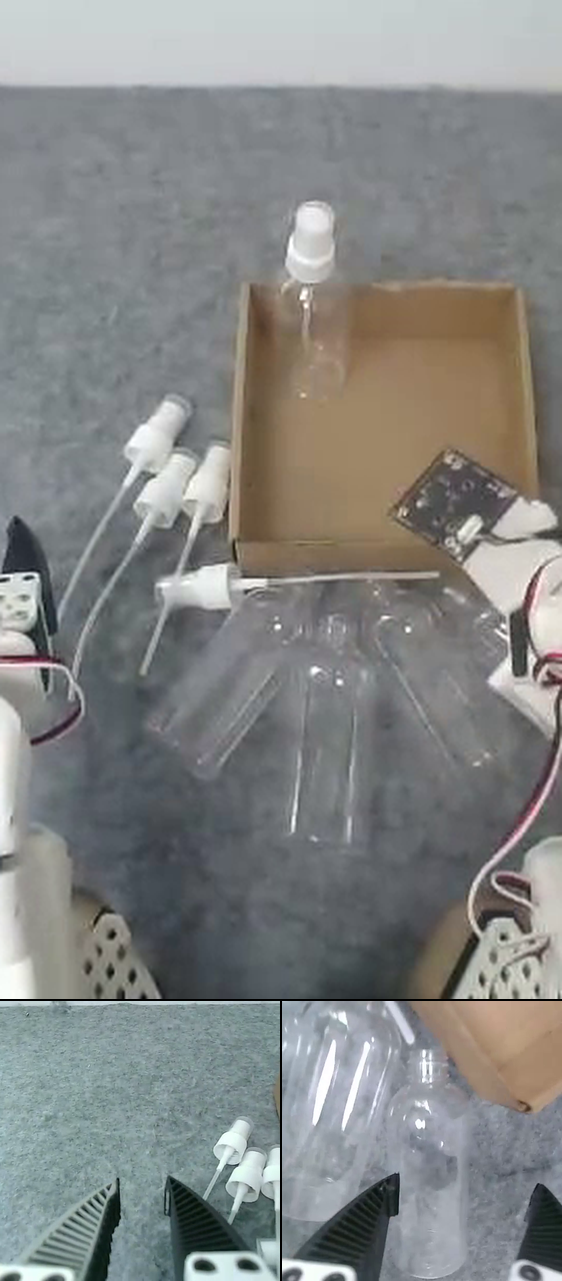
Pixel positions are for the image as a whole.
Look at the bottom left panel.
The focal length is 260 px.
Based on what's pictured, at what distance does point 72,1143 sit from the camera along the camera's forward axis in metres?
0.227

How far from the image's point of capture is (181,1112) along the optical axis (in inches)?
9.23

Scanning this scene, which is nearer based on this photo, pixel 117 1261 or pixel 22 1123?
pixel 117 1261

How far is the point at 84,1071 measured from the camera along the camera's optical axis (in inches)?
10.90

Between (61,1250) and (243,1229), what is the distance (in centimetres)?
13.1

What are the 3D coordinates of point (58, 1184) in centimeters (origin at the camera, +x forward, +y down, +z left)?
(20.6, 3.4, 6.3)

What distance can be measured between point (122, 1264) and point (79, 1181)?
0.229 feet

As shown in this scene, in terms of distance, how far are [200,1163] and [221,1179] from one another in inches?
0.76

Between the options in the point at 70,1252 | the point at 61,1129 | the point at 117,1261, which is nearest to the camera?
the point at 70,1252

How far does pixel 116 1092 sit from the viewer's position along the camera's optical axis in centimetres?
25.5

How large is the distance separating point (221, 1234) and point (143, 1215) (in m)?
0.101

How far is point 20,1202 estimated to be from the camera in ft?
0.658

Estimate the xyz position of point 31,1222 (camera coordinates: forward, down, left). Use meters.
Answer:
(0.191, 0.058, 0.078)

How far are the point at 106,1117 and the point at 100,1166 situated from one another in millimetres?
50

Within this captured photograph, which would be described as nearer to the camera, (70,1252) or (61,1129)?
(70,1252)

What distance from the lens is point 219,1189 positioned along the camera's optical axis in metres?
0.190

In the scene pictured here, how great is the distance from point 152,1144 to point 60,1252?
0.143 meters

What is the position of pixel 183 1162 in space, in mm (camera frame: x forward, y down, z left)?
(206, 17, -34)

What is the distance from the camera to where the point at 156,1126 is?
0.228 metres

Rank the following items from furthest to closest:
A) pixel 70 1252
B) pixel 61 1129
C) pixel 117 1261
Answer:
pixel 61 1129, pixel 117 1261, pixel 70 1252

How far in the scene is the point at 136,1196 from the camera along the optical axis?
0.194 meters

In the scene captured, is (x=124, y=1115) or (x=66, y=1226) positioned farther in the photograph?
(x=124, y=1115)

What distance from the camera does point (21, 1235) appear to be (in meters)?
0.186
